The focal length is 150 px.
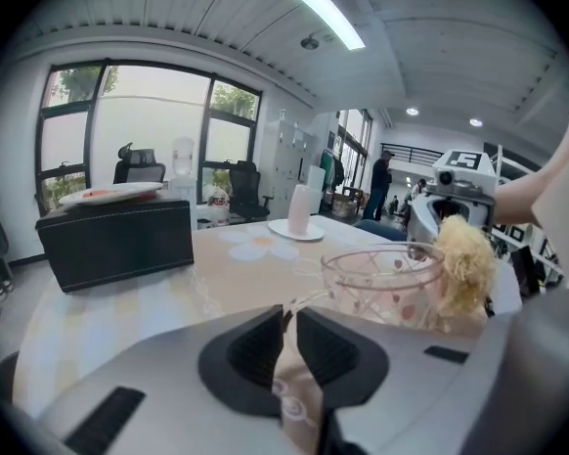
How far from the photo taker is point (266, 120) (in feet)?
7.140

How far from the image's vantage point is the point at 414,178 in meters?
3.711

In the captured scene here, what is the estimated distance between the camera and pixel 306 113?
2.578m

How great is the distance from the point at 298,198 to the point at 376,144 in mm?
5573

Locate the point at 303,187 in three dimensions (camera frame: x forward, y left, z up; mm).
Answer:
(366, -48, 102)

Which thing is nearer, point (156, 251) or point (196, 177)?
point (156, 251)

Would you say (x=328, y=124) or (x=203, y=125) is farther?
(x=328, y=124)

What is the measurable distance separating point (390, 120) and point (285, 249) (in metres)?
6.000

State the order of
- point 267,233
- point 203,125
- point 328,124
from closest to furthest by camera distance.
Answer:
point 267,233 → point 203,125 → point 328,124

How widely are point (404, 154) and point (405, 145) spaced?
0.959ft

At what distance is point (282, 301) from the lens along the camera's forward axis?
0.536 feet

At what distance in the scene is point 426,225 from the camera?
0.109 m

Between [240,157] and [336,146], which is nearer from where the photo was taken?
[240,157]

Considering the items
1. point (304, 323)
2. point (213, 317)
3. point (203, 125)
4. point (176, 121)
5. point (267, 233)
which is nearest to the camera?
point (304, 323)

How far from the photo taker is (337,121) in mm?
3249

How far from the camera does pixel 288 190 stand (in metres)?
2.474

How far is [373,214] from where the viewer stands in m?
2.819

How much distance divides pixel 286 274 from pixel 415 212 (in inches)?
7.43

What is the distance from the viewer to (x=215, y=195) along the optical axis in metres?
2.165

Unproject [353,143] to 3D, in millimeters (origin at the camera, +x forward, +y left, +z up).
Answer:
(3944, -2095, 2611)

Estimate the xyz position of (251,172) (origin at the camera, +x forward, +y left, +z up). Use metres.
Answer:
(2.208, 0.512, 0.856)

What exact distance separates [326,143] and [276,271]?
3754 mm

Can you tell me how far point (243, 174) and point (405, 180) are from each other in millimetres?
4946
